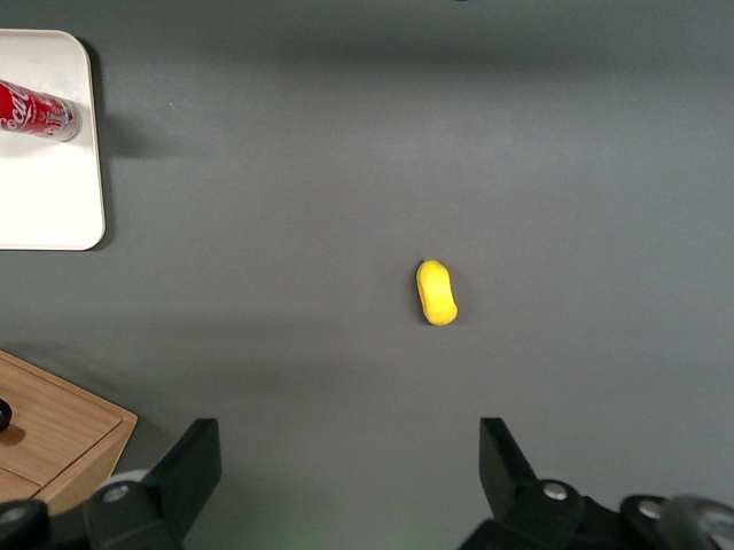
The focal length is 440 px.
what depth is the cabinet at
A) 51 centimetres
B) 30 centimetres
A
How broad is the lemon?
A) 7 centimetres
B) 4 centimetres
C) 12 centimetres
B
How long would a straight line from the cabinet located at (x=52, y=441) to the lemon located at (x=436, y=291) be?
A) 9 centimetres
B) 28 centimetres
C) 16 centimetres
D) 49 centimetres
D
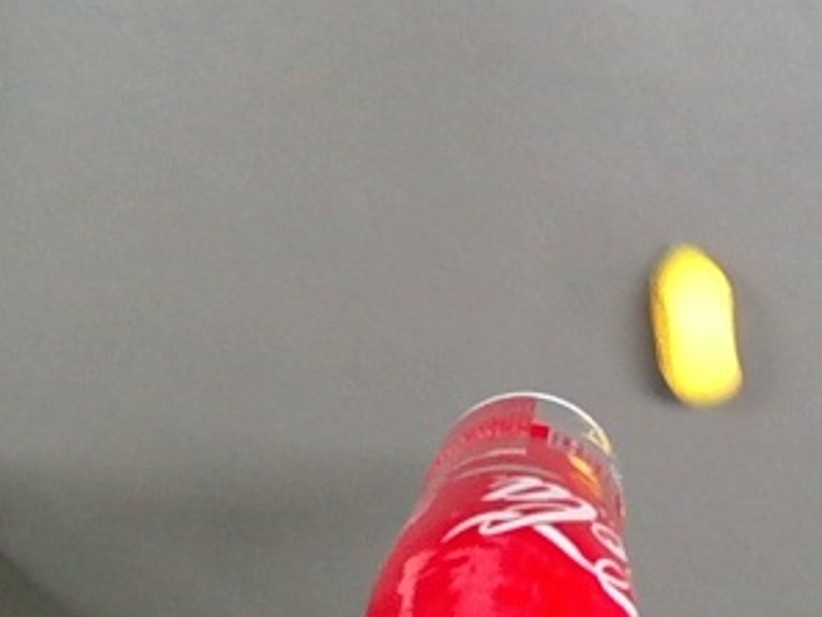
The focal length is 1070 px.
what depth is the yellow lemon at
A) 60 centimetres
B) 120 centimetres
C) 30 centimetres
A
How broad is the yellow lemon?
A) 3 centimetres
B) 1 centimetre
C) 5 centimetres
C
How long would a straight line from the coke bottle located at (x=499, y=612) to the yellow lemon located at (x=693, y=325) be?
A) 24 centimetres
B) 45 centimetres
B
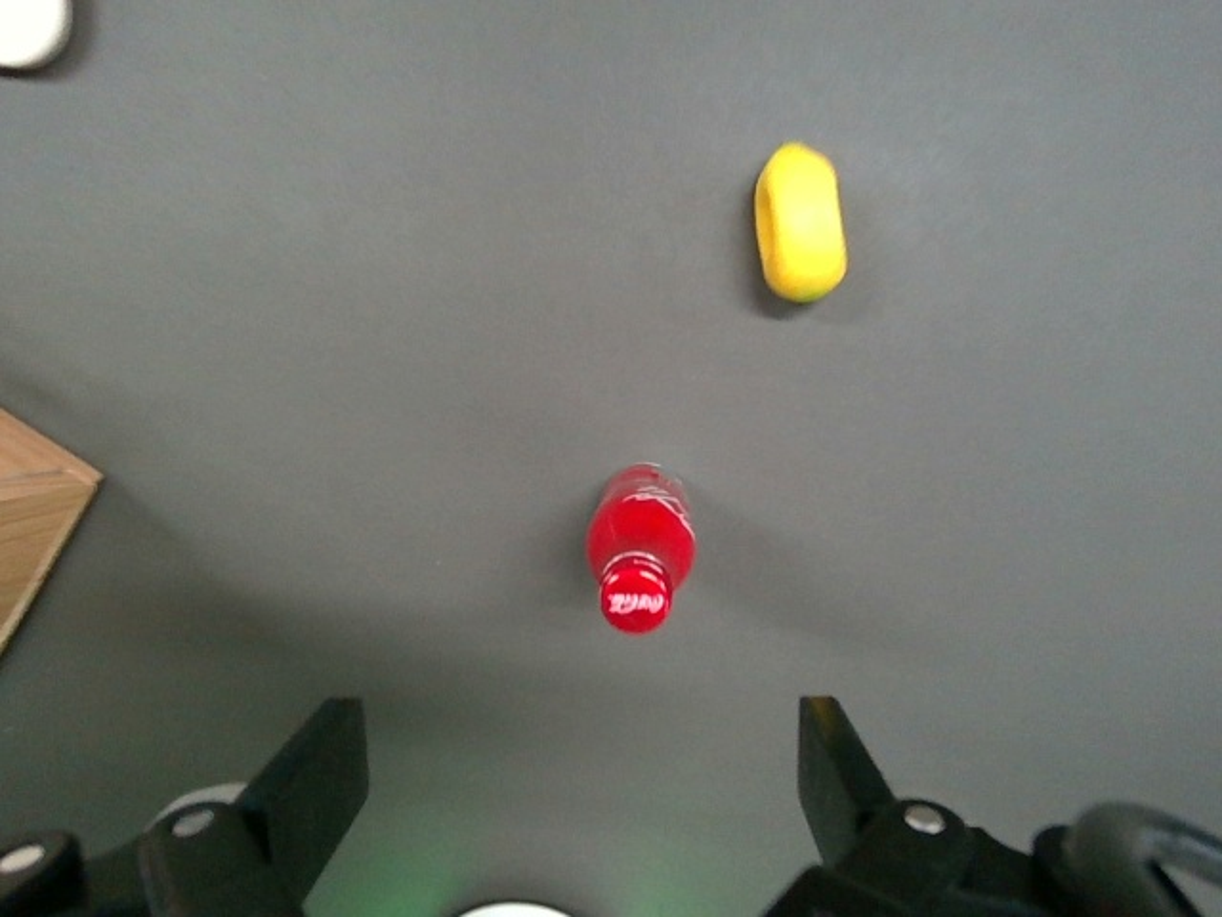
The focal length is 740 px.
what depth is the bottle at
A) 30 centimetres
B) 44 centimetres
A
How long would a straight line from the bottle located at (x=638, y=543) to the lemon located at (x=802, y=224) be?
A) 21 centimetres
B) 74 centimetres
C) 39 centimetres
A
